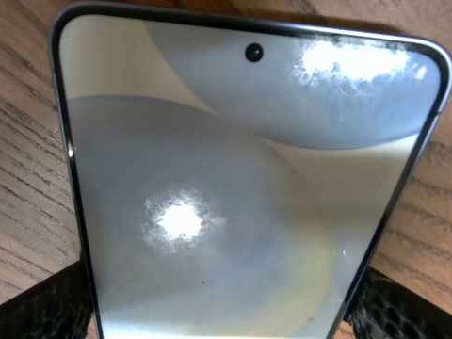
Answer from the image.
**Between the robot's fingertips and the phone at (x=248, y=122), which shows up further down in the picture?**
the robot's fingertips

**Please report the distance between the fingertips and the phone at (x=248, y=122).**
about 5 cm

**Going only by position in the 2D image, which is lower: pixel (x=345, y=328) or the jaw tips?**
pixel (x=345, y=328)

